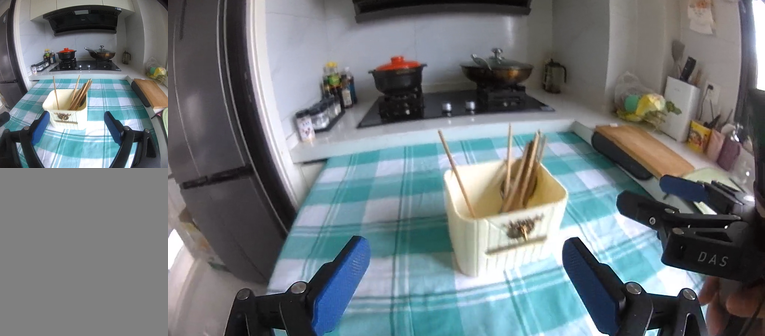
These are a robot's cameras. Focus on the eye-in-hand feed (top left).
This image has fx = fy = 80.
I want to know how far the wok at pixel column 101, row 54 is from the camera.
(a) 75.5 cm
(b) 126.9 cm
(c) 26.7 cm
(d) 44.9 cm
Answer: (a)
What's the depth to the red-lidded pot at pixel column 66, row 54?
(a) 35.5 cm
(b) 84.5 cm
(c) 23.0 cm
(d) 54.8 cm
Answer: (b)
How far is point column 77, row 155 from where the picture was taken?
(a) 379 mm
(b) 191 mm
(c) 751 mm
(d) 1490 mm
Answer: (b)
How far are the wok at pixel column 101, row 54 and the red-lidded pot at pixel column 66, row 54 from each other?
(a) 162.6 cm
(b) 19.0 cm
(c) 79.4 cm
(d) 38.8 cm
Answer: (d)
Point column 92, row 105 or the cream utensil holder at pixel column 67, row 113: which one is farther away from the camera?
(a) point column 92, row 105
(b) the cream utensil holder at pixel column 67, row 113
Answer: (a)
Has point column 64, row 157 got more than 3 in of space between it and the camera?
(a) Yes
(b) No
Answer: (a)
